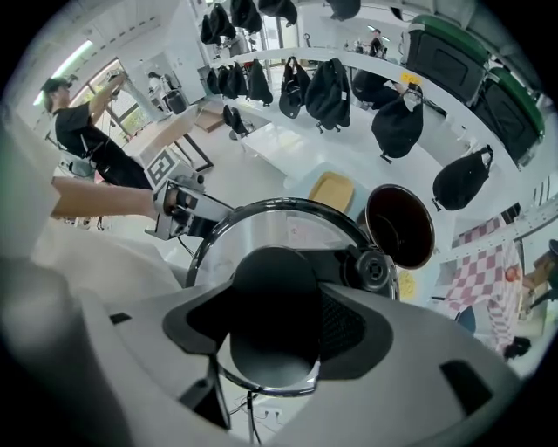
Question: Please identify which of the spot at (293,118) and the spot at (324,119) is nearest the camera.
Answer: spot at (324,119)

Question: Which one is farther, camera-wise: the spot at (255,132) or the spot at (178,223)?
Answer: spot at (255,132)

Question: Give me the range from the camera to the spot at (243,196). (in mm) Number only.
Answer: 1258

